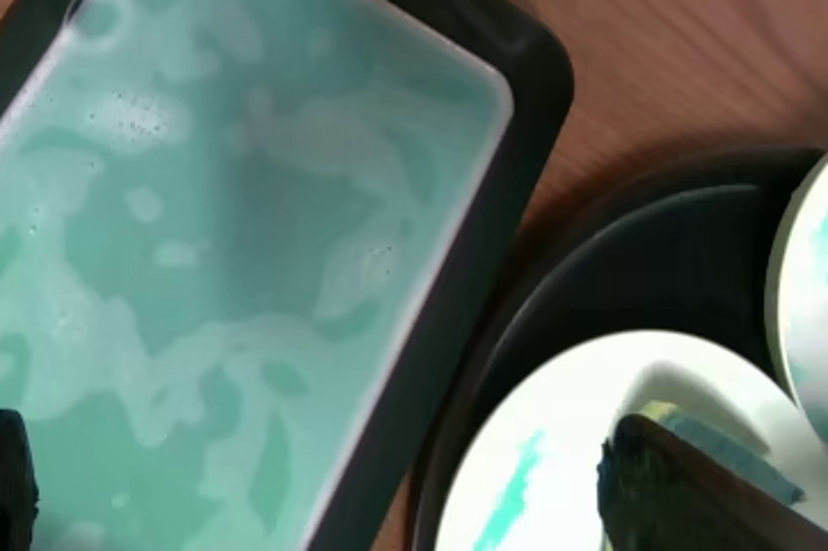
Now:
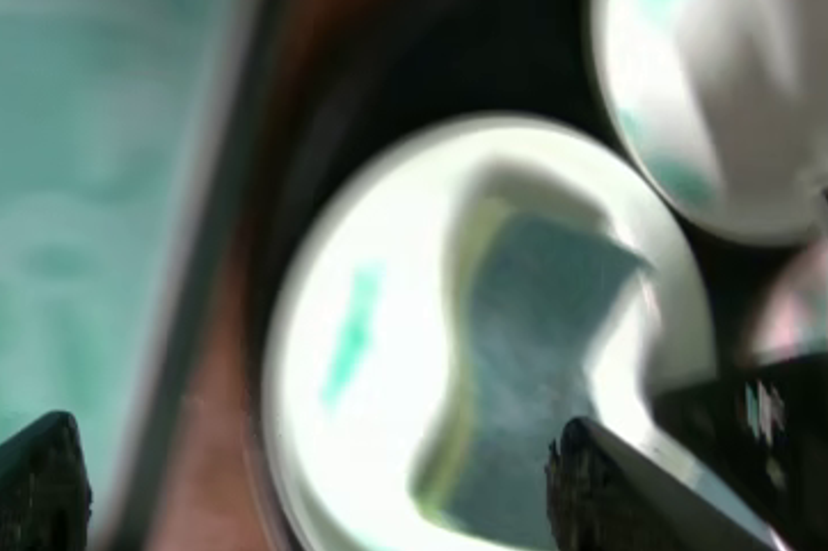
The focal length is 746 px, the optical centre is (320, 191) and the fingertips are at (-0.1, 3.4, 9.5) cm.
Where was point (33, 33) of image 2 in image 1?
[306, 186]
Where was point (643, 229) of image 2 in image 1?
[797, 469]
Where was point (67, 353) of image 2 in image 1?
[267, 456]
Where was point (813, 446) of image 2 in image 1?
out of view
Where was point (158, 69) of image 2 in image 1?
[396, 236]
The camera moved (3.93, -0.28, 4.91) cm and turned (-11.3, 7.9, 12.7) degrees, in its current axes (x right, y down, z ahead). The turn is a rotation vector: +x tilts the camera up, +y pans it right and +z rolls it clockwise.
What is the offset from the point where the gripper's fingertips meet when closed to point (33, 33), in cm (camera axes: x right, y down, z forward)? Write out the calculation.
Match in image 1: (306, 186)
Lens distortion: small
With the camera's turn undone = (306, 186) rotated by (11.3, -7.9, -12.7) degrees = (184, 52)
Parallax in x = 184 − 33 = 151 px
Pixels from centre = 184 − 320 = -136 px
Depth = (focal length × move right − pixels from centre × move ahead) ÷ parallax = (746 × 3.93 − (-136) × 4.91) ÷ 151 = (2931.78 − (-667.76)) ÷ 151 = 3599.54 ÷ 151 = 23.8 cm
Right of the camera = (x − centre x) × depth ÷ focal length = (33 − 320) × 23.8 ÷ 746 = -9.2 cm
Down from the camera = (y − centre y) × depth ÷ focal length = (33 − 191) × 23.8 ÷ 746 = -5.0 cm
From the fingertips = (right, down, depth) − fingertips = (-9.2, -5.0, 23.8) − (-0.1, 3.4, 9.5) = (-9.1, -8.4, 14.3) cm
Is that point where the fingertips would close? no
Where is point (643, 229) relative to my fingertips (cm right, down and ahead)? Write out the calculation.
Match in image 1: (797, 469)
Lens distortion: small, but there's too little parallax to triangulate reliably
Depth ≈ 29.5 cm
Right of the camera = (x − centre x) × depth ÷ focal length = (643 − 320) × 29.5 ÷ 746 = 12.8 cm
Down from the camera = (y − centre y) × depth ÷ focal length = (229 − 191) × 29.5 ÷ 746 = 1.5 cm
From the fingertips = (right, down, depth) − fingertips = (12.8, 1.5, 29.5) − (-0.1, 3.4, 9.5) = (12.9, -1.9, 20.0) cm
Is that point where the fingertips would close? no
